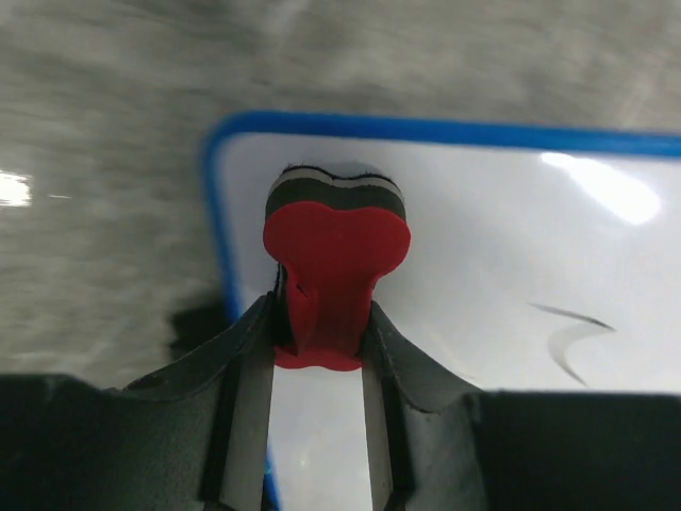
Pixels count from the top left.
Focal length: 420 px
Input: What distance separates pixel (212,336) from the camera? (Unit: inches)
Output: roughly 7.8 inches
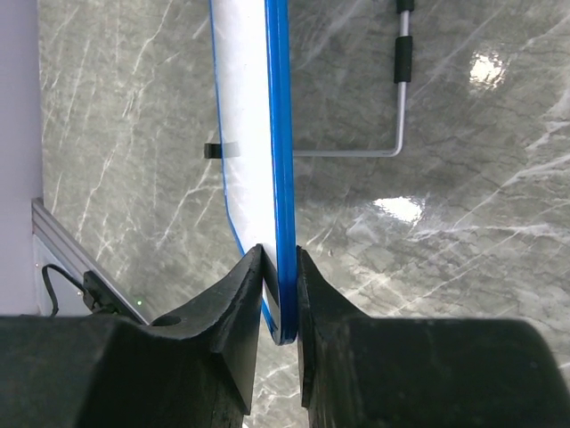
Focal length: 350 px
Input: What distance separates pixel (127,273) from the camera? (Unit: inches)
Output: roughly 19.3 inches
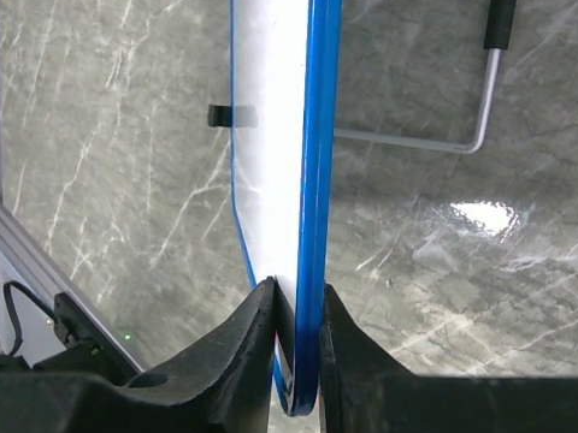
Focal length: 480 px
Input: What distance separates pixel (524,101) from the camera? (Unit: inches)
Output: roughly 8.1 inches
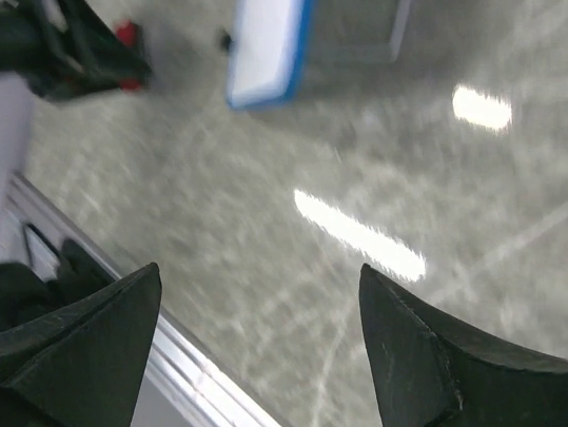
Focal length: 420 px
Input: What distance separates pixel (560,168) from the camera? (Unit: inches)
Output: roughly 10.7 inches
